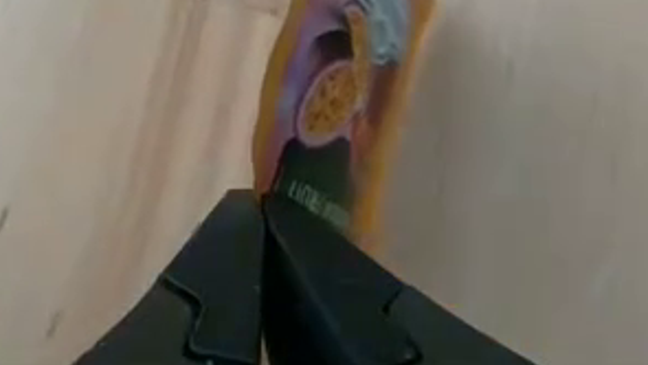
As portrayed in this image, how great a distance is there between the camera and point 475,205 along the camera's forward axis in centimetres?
16.3

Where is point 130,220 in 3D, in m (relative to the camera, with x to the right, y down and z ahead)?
(-0.044, 0.009, 0.158)

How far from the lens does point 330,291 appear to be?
76 millimetres

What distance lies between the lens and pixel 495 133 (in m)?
0.17

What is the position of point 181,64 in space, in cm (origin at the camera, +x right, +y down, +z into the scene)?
(-3.4, -2.8, 16.4)

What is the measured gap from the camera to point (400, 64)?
155 mm

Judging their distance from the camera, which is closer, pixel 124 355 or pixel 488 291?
pixel 124 355

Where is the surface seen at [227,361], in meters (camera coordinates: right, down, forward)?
(-0.008, 0.015, 0.060)

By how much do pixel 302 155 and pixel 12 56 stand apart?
0.09 m

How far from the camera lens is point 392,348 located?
0.216ft

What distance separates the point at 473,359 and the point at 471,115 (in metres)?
0.11

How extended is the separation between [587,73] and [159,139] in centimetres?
9.8

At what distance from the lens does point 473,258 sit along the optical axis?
16.1 cm

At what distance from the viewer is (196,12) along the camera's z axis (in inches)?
6.55

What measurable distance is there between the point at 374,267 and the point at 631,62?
11.3 cm

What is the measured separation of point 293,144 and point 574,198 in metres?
0.08

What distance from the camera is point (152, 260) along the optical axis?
6.19 inches

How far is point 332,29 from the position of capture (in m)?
0.12

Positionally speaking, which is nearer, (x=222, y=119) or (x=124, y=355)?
(x=124, y=355)
